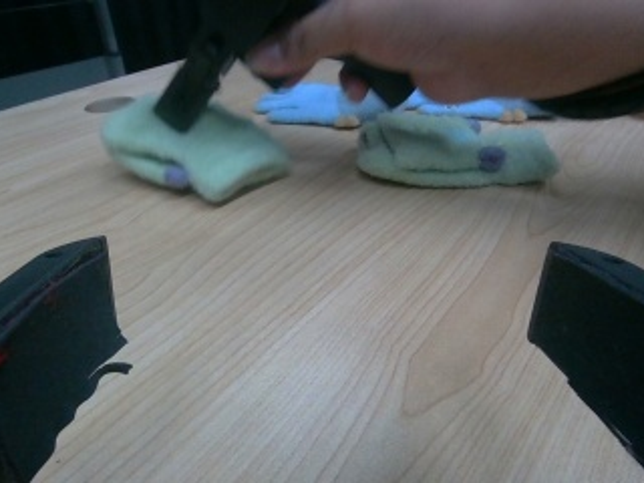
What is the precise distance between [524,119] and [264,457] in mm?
324

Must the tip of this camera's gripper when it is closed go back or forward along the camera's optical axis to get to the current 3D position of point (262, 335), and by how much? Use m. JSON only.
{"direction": "forward", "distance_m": 0.059}

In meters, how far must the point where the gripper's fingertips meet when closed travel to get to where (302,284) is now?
0.086

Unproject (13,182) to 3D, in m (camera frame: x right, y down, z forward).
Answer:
(-0.214, -0.041, 0.282)

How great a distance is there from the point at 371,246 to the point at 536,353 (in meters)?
0.086

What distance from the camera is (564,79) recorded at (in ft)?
0.657

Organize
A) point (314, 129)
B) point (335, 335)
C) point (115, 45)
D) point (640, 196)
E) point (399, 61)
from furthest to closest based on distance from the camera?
1. point (115, 45)
2. point (314, 129)
3. point (640, 196)
4. point (399, 61)
5. point (335, 335)

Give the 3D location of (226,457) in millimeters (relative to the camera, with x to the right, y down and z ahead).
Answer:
(-30, 67, 132)

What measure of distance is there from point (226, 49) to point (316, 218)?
0.098m

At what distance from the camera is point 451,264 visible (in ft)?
0.692

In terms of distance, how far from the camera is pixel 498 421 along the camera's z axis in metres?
0.145

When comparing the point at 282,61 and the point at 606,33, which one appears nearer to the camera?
the point at 606,33

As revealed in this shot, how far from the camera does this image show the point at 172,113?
0.825 feet

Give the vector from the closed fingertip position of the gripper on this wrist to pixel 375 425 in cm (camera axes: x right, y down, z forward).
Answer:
(1.8, 5.2, 2.9)

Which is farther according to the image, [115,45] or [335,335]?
[115,45]

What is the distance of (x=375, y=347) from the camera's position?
16.9 cm

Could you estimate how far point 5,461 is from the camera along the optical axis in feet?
0.194

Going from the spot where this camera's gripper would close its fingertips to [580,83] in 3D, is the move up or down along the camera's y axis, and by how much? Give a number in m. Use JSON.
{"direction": "up", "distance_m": 0.077}

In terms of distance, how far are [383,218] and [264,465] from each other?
0.147m

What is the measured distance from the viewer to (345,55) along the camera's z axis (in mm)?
228

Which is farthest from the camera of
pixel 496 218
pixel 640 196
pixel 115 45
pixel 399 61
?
pixel 115 45

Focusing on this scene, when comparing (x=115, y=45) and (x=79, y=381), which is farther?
(x=115, y=45)

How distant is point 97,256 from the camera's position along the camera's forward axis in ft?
0.274

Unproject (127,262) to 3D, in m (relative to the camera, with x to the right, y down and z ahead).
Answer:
(-0.097, 0.011, 0.210)

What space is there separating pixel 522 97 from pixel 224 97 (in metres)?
0.291

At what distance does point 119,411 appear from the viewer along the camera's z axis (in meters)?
0.143

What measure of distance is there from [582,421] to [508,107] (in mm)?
270
